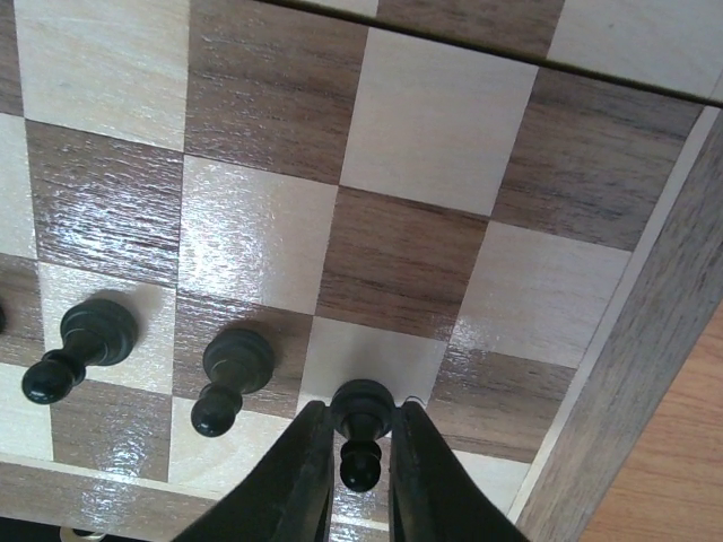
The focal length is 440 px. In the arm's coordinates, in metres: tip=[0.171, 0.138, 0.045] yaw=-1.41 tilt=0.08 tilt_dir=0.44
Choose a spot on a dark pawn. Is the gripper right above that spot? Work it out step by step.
Dark pawn: pixel (98, 332)
Spot straight below the gripper: (367, 427)
Gap right in the image ≈ -0.056 m
Gap up in the image ≈ 0.020 m
Image right, in the arm's axes = (cos(yaw), sin(yaw)) = (cos(-1.41), sin(-1.41)) = (0.160, -0.987)
Image up, in the arm's axes = (-sin(yaw), cos(yaw)) = (0.987, 0.160)
Move = gap right · image right + gap up · image up = -0.056 · (0.160, -0.987) + 0.020 · (0.987, 0.160) = (0.011, 0.058) m
New position = tip + move = (0.171, 0.138) + (0.011, 0.058) = (0.182, 0.196) m
Length of the move = √(0.011² + 0.058²) = 0.059 m
Lined up (within 0.02 m)? 0.059 ≥ 0.02, so no
